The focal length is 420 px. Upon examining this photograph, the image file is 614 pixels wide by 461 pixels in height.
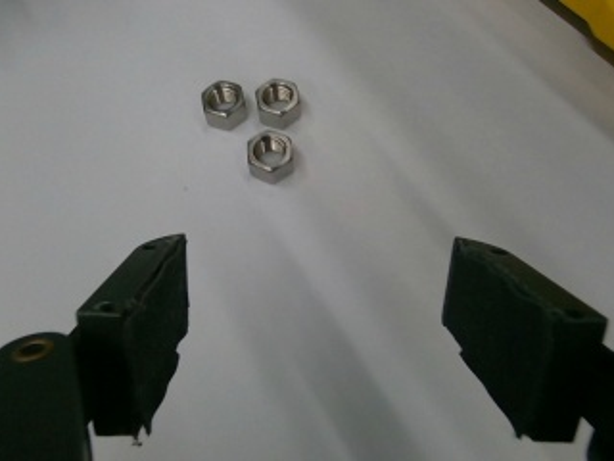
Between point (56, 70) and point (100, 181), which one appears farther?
point (56, 70)

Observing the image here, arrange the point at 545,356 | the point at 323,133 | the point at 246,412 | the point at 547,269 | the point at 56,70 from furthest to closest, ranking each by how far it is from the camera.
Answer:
the point at 56,70
the point at 323,133
the point at 547,269
the point at 246,412
the point at 545,356

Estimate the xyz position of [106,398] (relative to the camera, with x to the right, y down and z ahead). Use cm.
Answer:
(-3.4, 2.8, 6.8)

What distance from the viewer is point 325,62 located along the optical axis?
0.226m

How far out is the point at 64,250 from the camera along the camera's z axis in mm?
186

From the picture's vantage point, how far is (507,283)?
0.082m

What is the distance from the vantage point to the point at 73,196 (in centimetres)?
19.7

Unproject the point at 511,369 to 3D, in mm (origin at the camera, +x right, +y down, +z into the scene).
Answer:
(38, 26, 80)

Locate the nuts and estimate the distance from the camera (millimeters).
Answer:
[277, 116], 202 millimeters

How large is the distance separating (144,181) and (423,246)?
13.4 centimetres

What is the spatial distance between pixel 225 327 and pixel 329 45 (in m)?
0.161

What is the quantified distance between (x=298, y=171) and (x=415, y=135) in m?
0.060

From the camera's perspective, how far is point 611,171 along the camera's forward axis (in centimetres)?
19.9

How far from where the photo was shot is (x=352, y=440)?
156mm

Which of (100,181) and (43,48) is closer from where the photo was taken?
(100,181)

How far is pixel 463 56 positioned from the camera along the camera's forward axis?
8.90 inches

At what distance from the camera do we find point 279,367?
0.166 meters

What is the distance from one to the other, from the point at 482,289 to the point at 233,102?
0.165 metres
